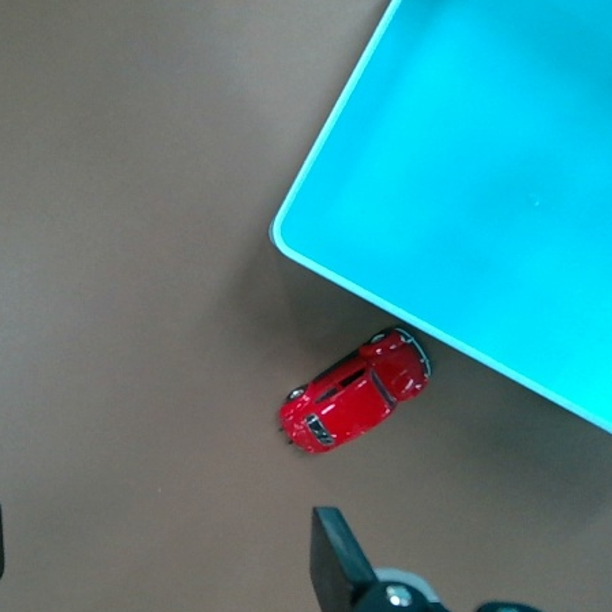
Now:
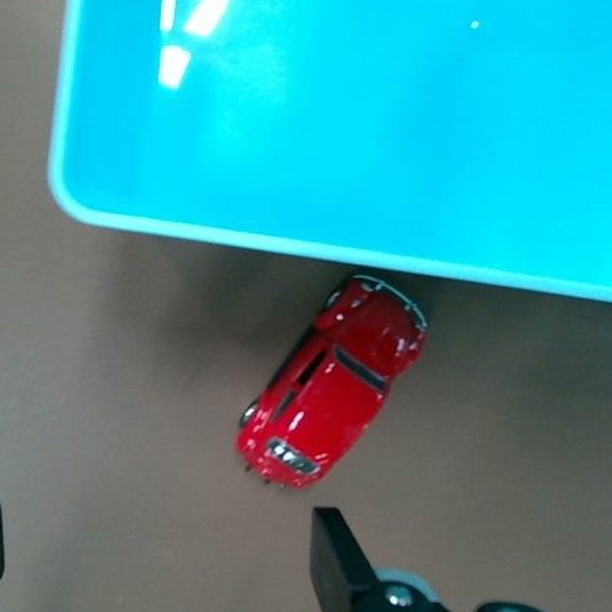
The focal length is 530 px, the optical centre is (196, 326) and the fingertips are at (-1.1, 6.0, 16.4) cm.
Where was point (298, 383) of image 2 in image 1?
[340, 385]
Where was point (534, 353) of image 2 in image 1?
[491, 416]
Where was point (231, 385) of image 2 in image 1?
[289, 370]
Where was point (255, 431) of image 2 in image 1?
[298, 406]
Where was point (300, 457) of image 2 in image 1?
[324, 432]
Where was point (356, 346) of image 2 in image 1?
[384, 374]
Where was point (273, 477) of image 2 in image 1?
[296, 440]
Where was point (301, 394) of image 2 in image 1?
[340, 393]
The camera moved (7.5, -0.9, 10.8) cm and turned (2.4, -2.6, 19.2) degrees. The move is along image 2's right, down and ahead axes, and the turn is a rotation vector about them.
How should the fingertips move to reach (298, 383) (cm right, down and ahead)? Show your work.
In image 1: (340, 385)
Lens distortion: small
Without the rotation = (340, 385) rotated by (-2.4, 2.6, -19.2) degrees = (382, 352)
Disparity in x = 382 − 298 = 84 px
Pixels from centre = 382 − 196 = 186 px
Depth = (focal length × move right − pixels from centre × move ahead) ÷ disparity = (530 × 7.5 − 186 × 10.8) ÷ 84 = (3975 − 2008.8) ÷ 84 = 1966.2 ÷ 84 = 23.4 cm
Right of the camera = (x − centre x) × depth ÷ focal length = (298 − 196) × 23.4 ÷ 530 = 4.5 cm
Down from the camera = (y − centre y) × depth ÷ focal length = (383 − 326) × 23.4 ÷ 530 = 2.5 cm
Offset = (right, down, depth) − fingertips = (4.5, 2.5, 23.4) − (-1.1, 6.0, 16.4) = (5.6, -3.5, 7.0) cm
Between the fingers? no
